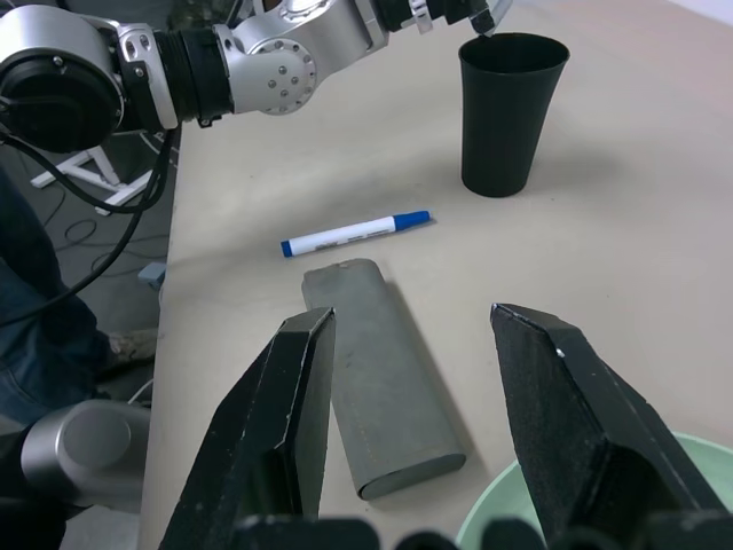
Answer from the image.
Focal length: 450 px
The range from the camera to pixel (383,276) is 34.4 cm.
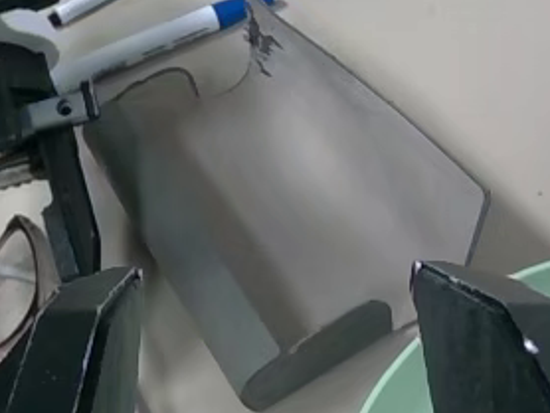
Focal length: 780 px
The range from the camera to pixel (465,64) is 35.0 cm.
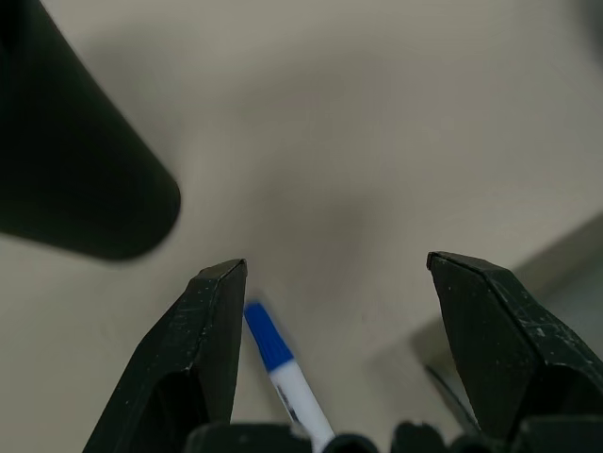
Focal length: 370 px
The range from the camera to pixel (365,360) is 17.8 cm.
